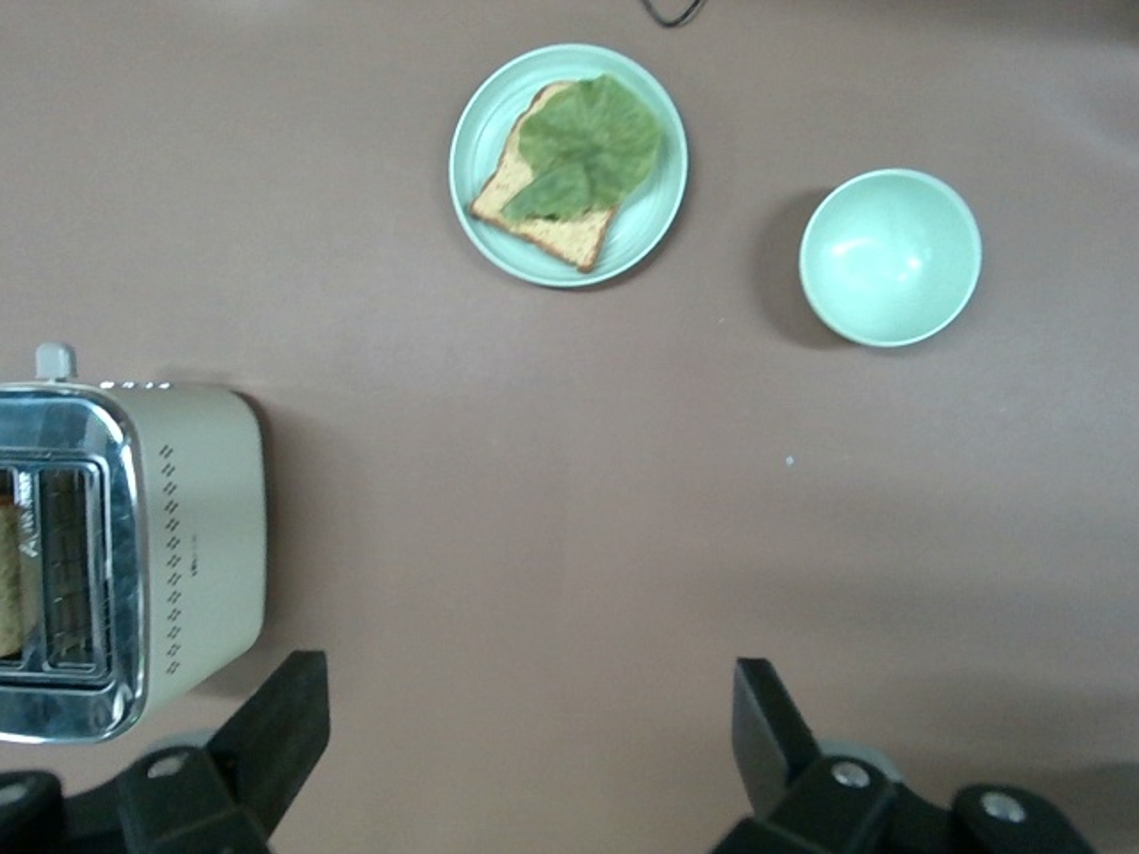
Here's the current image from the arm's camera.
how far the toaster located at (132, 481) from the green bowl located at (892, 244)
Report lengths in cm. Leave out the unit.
60.5
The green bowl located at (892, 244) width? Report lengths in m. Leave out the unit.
0.137
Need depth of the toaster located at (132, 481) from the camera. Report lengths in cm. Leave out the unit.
46.4
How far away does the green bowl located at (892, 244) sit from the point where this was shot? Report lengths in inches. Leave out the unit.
22.5
